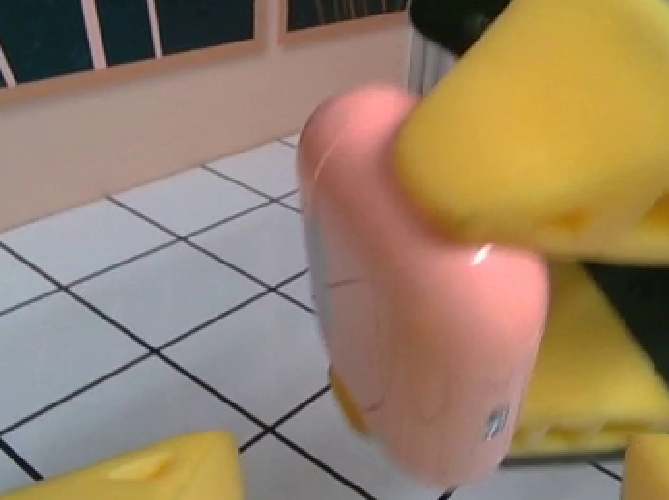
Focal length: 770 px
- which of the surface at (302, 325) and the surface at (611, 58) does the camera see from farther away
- The surface at (302, 325).
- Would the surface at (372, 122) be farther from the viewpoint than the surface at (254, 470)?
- No.
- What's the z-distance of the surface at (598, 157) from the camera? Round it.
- 8 centimetres.
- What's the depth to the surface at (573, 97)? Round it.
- 8 centimetres.
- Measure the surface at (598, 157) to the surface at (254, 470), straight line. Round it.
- 36 centimetres.
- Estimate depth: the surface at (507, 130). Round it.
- 8 centimetres.
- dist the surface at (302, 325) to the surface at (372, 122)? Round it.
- 43 centimetres.
